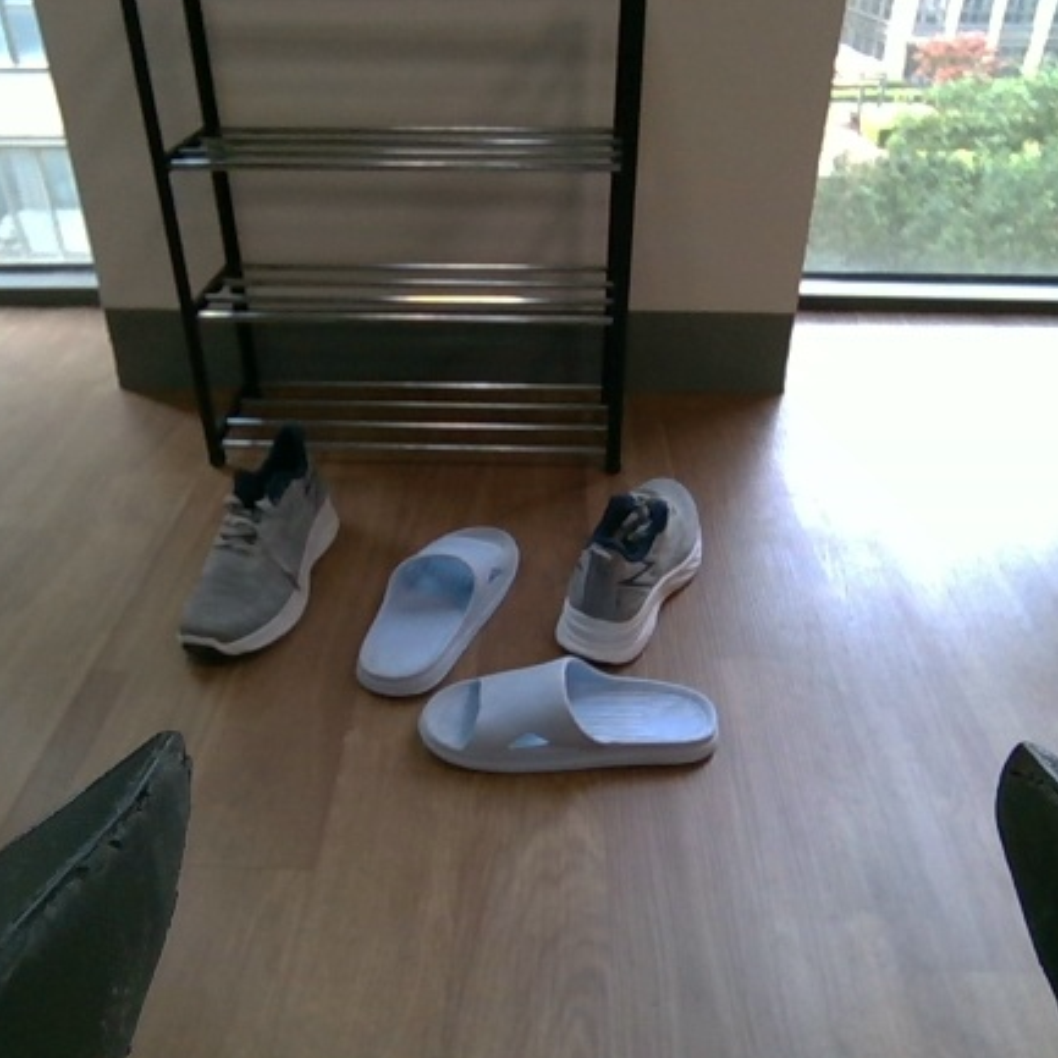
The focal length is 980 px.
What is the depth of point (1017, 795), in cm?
9.7
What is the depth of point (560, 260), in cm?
127.0
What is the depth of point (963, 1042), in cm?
60.8
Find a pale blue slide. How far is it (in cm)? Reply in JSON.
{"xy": [438, 607], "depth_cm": 92.7}
